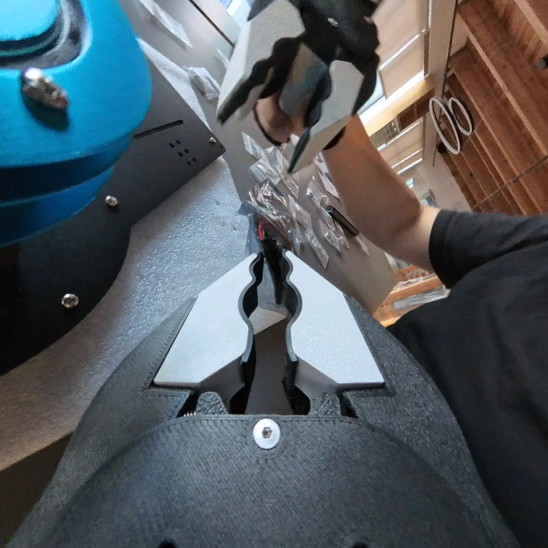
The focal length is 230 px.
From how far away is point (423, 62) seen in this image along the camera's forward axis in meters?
4.698

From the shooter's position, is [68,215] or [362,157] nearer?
[68,215]

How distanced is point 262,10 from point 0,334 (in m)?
0.207

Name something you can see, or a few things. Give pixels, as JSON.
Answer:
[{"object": "grey table", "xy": [356, 267]}, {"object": "shiny clear plastic bag", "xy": [268, 207]}]

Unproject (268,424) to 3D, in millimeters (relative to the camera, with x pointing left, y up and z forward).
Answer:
(1, -34, 52)

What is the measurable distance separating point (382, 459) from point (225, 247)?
160 millimetres

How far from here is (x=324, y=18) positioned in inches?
6.21

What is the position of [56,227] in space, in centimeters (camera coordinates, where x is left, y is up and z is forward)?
(9.0, 2.0, 9.6)

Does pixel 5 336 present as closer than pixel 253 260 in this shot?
Yes

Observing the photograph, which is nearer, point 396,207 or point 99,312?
point 99,312

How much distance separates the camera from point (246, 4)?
115.46 inches

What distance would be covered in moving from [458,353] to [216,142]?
0.341m

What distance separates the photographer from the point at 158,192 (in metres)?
0.144

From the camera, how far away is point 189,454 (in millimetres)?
47

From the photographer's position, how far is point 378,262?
0.715m

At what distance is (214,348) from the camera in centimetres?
7.4

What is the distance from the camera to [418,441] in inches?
2.05
